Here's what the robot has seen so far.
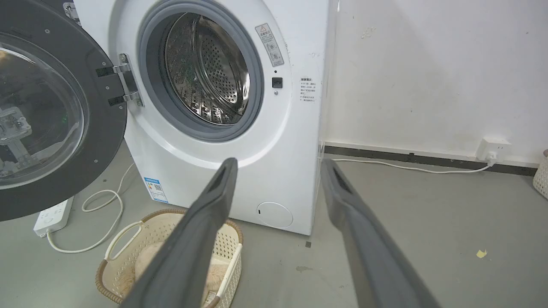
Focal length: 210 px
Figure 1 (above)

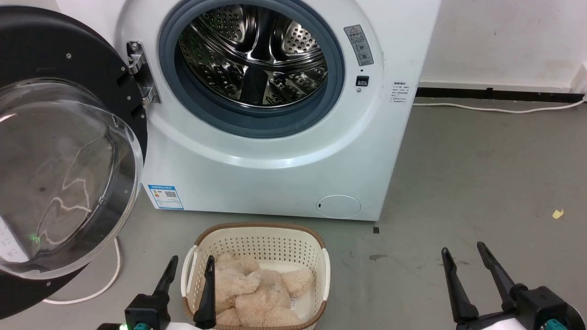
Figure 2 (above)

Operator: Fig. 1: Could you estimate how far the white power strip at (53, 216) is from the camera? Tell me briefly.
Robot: Roughly 74.4 cm from the viewpoint.
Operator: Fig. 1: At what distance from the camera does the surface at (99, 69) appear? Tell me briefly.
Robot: 47.9 cm or so.
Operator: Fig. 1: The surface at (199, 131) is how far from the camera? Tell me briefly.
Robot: Around 58.4 cm.
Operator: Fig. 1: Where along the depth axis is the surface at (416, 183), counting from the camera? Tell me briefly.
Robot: Depth: 84.9 cm.
